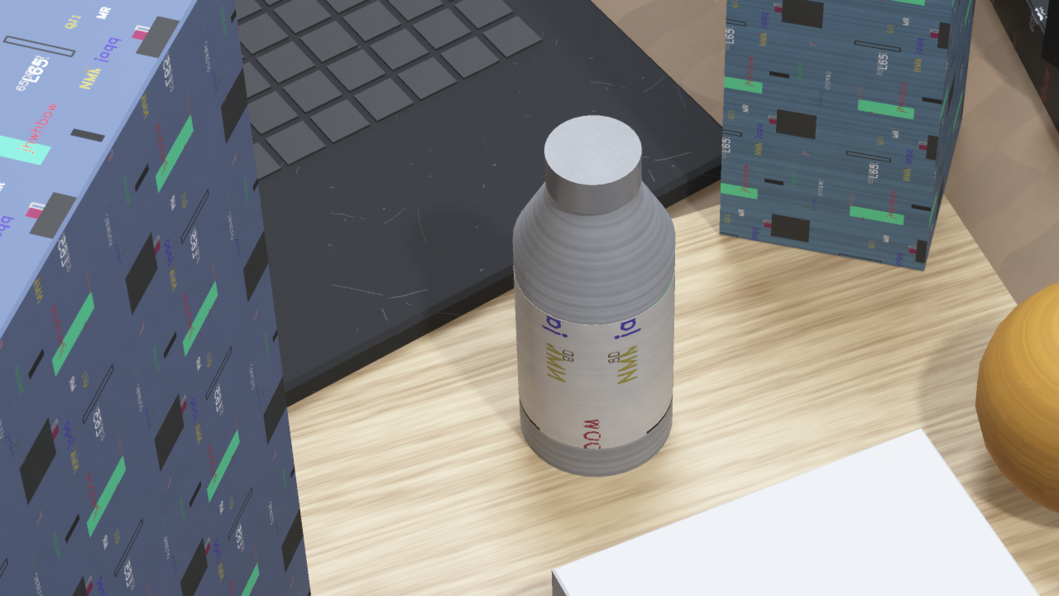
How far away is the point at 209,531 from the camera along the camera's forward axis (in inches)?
33.59

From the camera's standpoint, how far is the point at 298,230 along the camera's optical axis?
43.07 inches

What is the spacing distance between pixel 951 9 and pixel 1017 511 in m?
0.166

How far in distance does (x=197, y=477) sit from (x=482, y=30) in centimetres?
36.7

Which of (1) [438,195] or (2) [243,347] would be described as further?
(1) [438,195]

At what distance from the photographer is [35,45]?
742mm

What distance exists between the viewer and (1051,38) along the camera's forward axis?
1107 millimetres

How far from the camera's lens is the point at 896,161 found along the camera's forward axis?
3.451 ft

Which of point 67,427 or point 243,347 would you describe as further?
point 243,347

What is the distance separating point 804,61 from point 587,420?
14.0 cm

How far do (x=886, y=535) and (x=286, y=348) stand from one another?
23.4 centimetres

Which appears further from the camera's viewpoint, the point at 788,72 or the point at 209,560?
the point at 788,72

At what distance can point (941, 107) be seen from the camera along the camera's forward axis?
1028mm

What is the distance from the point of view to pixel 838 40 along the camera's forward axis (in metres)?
1.018

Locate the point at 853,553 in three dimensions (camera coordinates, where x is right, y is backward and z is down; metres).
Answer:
(0.097, -0.929, 0.077)

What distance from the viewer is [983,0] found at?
118.2cm

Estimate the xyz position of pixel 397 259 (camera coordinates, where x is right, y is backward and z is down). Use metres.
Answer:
(-0.046, -1.084, -0.013)
